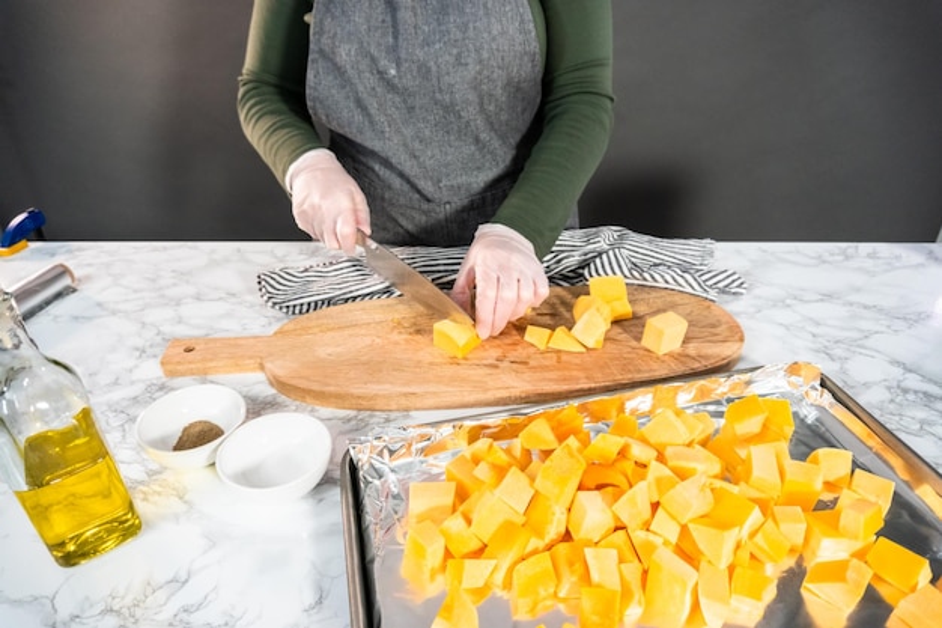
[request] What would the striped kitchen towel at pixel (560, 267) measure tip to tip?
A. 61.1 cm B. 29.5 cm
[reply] A
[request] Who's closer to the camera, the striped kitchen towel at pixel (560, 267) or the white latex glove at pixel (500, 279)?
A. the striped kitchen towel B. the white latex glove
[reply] B
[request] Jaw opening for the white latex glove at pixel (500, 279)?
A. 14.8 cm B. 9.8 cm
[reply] B
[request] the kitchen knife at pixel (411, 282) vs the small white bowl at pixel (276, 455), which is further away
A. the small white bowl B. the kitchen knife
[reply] B
